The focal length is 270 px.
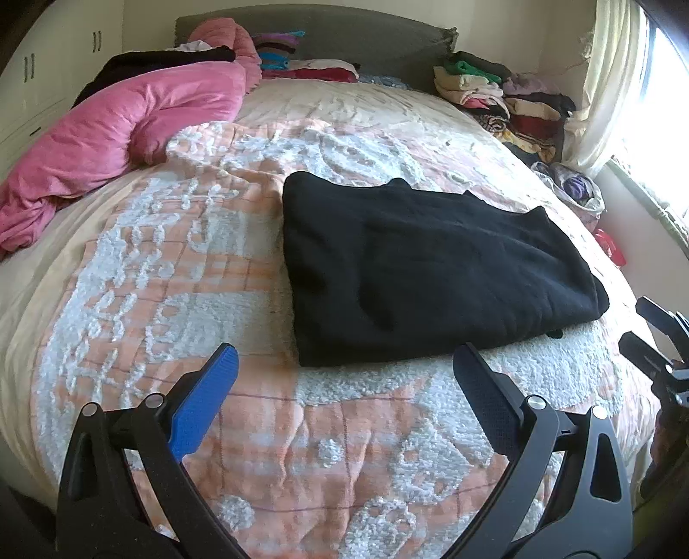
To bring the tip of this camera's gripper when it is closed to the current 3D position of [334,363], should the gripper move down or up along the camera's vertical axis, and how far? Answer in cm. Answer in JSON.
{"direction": "down", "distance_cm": 2.3}

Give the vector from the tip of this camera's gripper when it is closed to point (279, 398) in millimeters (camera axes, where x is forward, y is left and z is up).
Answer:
(26, 42, -47)

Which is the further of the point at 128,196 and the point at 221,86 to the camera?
the point at 221,86

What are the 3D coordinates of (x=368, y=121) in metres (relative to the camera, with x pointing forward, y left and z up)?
(0.676, -0.072, 0.443)

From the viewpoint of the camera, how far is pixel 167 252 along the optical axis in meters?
0.233

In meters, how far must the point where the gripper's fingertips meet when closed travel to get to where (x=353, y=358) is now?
0.044

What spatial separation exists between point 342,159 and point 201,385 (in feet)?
1.385

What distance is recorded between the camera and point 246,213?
28.1cm

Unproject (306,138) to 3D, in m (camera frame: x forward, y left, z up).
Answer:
(0.481, 0.075, 0.273)

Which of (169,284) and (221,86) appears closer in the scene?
(169,284)

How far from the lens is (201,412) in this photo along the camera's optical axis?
0.072 m

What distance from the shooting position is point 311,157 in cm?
41.6

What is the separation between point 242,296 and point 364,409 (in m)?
0.132

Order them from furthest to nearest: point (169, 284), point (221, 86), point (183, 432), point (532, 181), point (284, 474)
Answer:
1. point (532, 181)
2. point (221, 86)
3. point (169, 284)
4. point (284, 474)
5. point (183, 432)

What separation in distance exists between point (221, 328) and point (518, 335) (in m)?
0.251

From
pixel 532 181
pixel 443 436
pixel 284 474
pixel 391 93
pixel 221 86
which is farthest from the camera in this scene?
pixel 391 93

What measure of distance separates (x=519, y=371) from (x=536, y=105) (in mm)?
1945

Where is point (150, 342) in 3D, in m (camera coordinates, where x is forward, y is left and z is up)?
(0.164, 0.153, -0.054)

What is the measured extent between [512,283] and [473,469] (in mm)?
179

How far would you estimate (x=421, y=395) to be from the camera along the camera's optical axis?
6.65 inches

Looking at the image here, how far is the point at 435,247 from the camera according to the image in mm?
247

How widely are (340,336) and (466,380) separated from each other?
0.293 ft

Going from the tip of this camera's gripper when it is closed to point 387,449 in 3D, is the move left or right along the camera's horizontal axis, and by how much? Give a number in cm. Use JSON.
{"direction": "right", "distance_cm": 2.8}

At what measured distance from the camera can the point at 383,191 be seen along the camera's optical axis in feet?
1.050

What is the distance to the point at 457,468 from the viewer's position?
138mm

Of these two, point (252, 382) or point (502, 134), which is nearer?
point (252, 382)

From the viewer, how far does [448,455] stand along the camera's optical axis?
0.469ft
